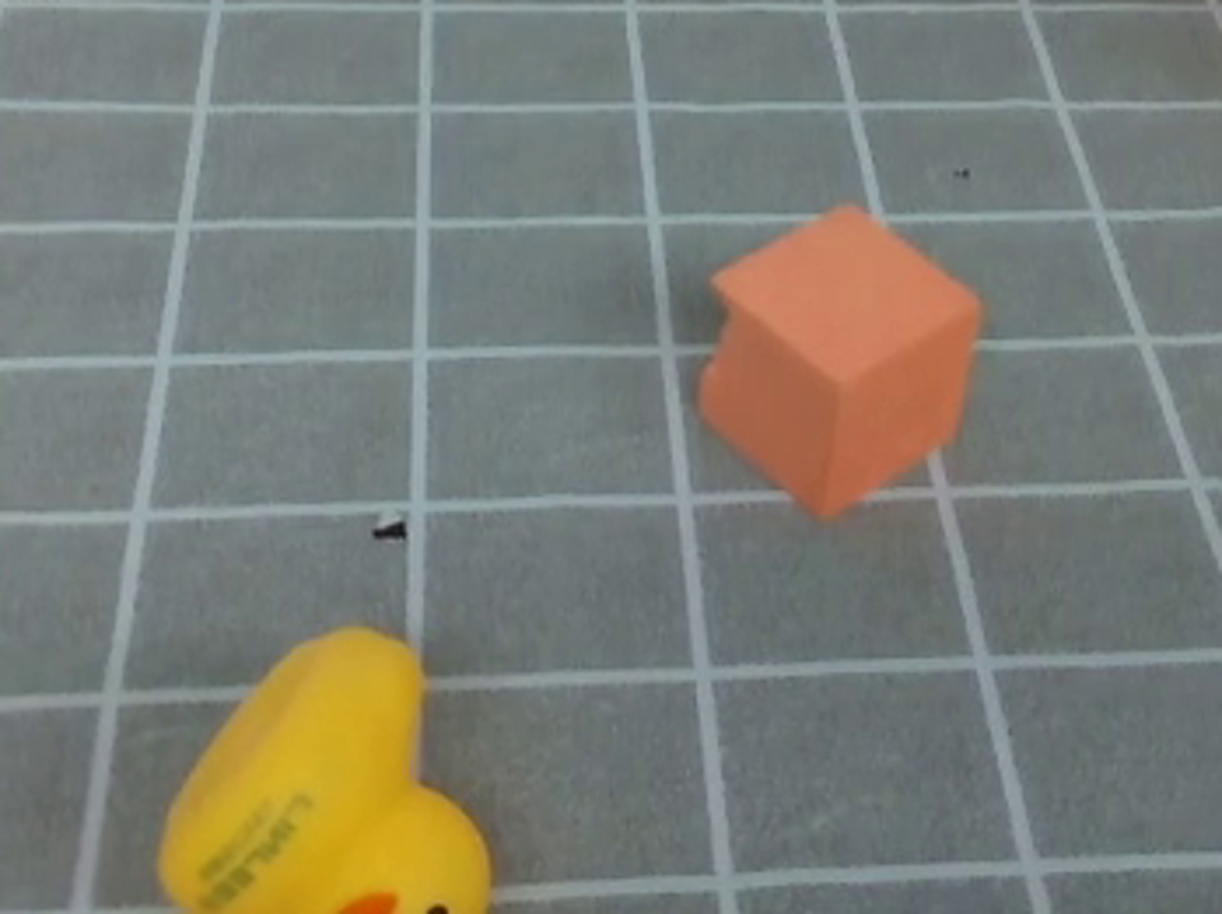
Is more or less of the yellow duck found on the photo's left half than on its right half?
more
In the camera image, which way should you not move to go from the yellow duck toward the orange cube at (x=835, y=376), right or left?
left
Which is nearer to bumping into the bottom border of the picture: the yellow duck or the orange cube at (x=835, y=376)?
the yellow duck
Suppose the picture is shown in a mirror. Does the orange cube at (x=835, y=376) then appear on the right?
no
